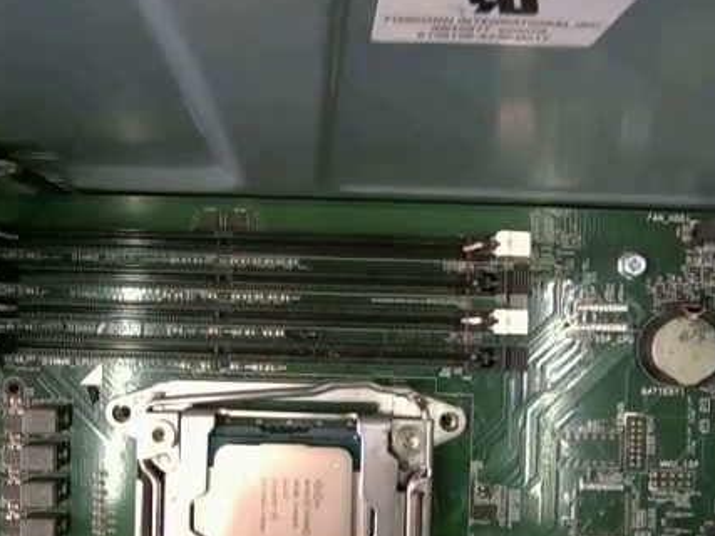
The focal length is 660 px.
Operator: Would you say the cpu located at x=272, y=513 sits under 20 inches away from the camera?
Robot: yes
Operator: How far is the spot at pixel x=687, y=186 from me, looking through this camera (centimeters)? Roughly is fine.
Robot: That's 18 centimeters.
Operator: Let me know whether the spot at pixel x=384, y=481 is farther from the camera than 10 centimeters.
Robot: yes
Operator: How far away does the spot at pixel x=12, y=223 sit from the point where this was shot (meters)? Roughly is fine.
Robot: The depth is 0.18 meters.
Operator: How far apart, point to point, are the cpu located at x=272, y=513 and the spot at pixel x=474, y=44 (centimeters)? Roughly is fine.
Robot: Straight line: 13 centimeters.
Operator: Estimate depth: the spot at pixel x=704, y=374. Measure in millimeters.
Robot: That's 191 millimeters.
